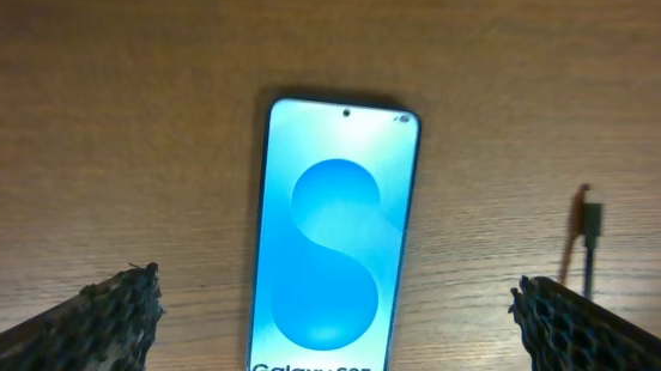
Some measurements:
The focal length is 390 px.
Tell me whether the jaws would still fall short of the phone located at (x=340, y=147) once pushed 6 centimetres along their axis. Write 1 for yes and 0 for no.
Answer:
1
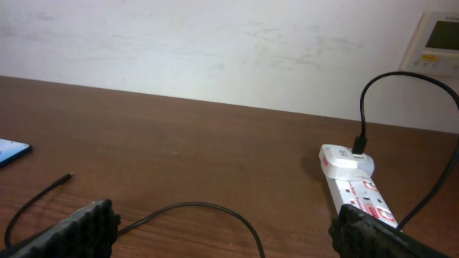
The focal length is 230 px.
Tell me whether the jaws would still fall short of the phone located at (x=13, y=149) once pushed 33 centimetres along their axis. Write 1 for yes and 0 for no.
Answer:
0
